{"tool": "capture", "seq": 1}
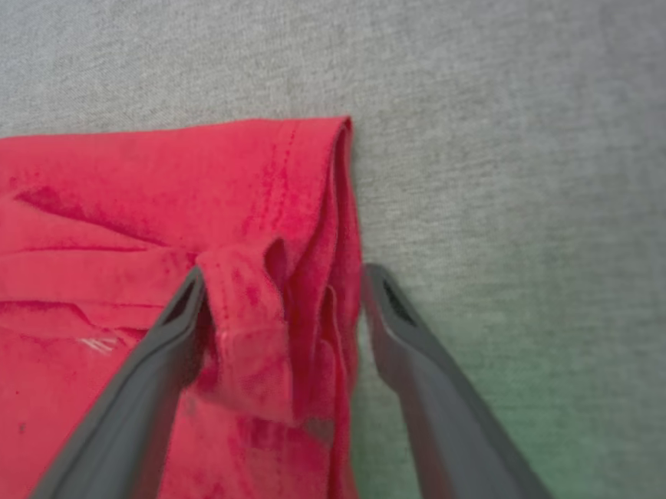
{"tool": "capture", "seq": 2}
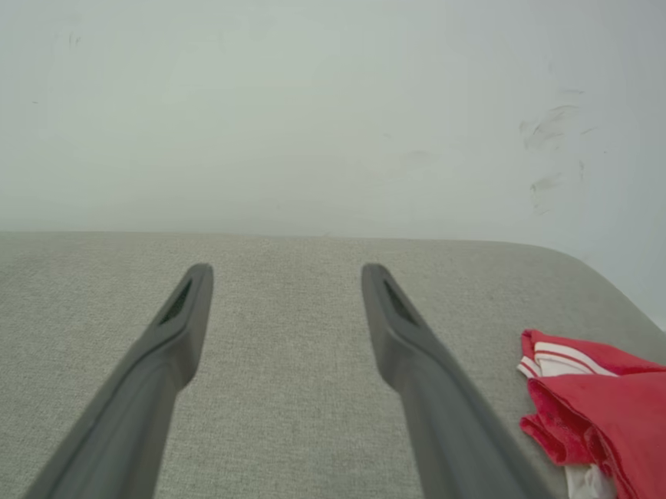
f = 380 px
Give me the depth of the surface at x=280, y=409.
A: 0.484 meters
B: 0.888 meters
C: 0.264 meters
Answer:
C
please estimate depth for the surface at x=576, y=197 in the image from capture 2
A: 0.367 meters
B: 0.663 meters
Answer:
B
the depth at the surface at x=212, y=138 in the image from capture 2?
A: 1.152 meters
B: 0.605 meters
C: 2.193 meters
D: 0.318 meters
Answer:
B
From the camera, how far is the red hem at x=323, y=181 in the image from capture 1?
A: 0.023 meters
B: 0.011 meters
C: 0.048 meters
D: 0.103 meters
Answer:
D
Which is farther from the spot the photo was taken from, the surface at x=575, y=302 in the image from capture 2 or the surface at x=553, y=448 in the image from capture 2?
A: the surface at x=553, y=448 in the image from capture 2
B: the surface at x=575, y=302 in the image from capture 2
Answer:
B
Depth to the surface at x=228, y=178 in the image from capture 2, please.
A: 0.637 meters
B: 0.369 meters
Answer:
A
